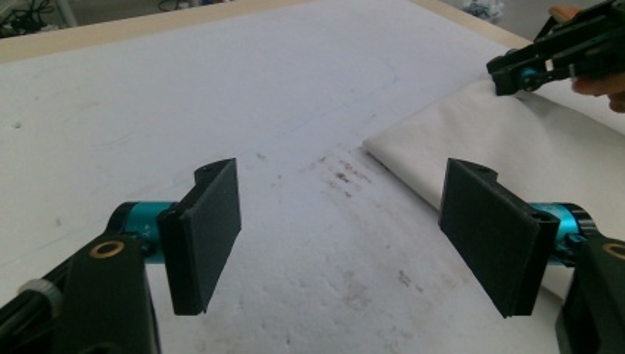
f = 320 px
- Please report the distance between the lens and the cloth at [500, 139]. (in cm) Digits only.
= 24.8
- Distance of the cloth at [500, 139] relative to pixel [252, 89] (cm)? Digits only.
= 21.2
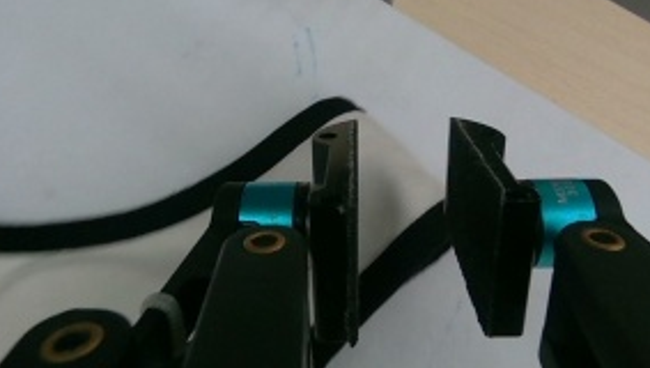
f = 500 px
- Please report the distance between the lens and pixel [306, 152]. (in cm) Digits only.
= 15.6
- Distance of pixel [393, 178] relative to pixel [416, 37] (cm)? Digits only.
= 5.7
